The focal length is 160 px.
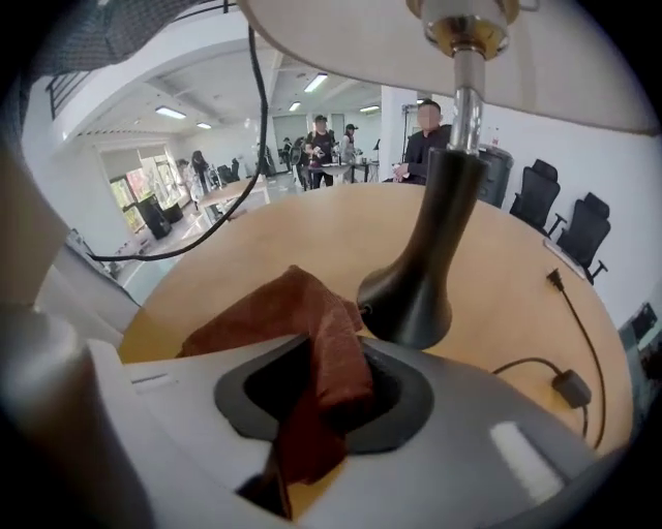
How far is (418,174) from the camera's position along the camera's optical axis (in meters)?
1.073

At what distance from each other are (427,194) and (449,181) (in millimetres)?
17

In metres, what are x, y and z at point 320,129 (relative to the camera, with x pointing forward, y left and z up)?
(2.030, 0.127, 2.052)

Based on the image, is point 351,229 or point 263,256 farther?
point 351,229

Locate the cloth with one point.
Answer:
[316,342]

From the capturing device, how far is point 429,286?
0.349 feet

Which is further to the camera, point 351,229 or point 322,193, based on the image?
point 322,193

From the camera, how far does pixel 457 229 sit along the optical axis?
0.269ft

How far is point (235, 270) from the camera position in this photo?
0.185 metres

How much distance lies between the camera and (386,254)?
193 millimetres

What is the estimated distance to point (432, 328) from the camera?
109 mm

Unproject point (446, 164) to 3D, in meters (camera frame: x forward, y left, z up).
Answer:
(0.063, -0.062, 0.050)

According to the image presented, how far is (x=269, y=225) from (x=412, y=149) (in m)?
1.457

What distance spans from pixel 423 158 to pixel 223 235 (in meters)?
1.484

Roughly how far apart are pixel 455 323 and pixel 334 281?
127 millimetres

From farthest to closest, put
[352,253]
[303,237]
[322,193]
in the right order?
[322,193]
[303,237]
[352,253]

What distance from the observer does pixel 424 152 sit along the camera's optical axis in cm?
100.3

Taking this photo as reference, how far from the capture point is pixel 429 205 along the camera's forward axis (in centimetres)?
8.4
